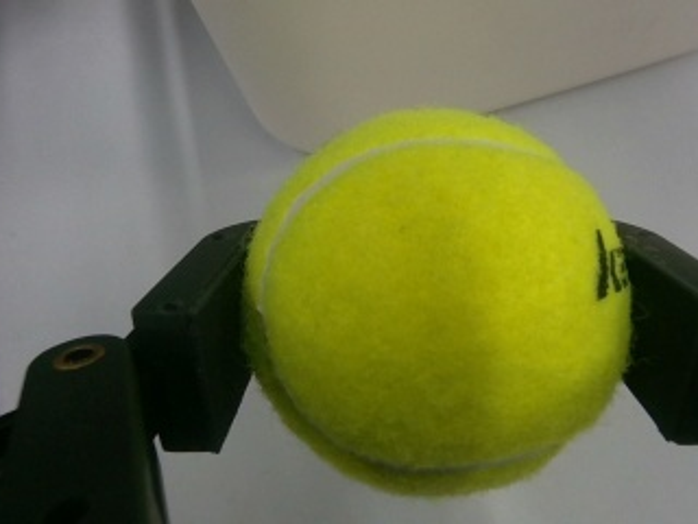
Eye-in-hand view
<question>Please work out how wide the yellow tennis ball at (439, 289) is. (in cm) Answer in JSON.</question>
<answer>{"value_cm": 6.8}</answer>
